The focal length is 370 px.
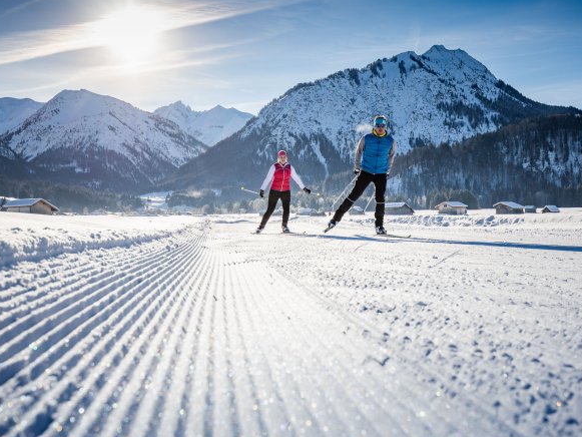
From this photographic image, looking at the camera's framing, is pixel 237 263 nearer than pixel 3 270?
No

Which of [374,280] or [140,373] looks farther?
[374,280]

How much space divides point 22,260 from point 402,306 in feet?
9.70

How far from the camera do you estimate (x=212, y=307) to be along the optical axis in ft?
9.35

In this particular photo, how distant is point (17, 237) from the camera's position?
3.31 meters

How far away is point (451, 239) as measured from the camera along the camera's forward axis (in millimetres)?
7478

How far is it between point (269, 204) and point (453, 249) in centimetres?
796

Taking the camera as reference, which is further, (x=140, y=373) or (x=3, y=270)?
(x=3, y=270)

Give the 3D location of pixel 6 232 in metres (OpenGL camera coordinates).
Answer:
(-2.46, -0.12, -3.39)

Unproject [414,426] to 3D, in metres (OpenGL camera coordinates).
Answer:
(0.41, -0.69, -1.20)

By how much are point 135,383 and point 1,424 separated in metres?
0.44

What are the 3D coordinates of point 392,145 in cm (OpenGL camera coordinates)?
(233, 166, -831)

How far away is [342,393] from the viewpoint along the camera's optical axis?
144 centimetres

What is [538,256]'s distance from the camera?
438 cm

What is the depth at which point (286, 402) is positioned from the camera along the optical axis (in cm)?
141

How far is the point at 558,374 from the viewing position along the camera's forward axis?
134 centimetres

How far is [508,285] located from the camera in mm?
2807

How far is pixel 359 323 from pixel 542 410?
1086 millimetres

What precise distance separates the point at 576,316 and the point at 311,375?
155 cm

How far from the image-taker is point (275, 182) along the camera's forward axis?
12.4 m

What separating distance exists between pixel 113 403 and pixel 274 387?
613mm

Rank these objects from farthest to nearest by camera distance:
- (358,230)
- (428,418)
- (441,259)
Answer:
(358,230)
(441,259)
(428,418)

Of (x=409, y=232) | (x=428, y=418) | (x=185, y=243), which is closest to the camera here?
(x=428, y=418)
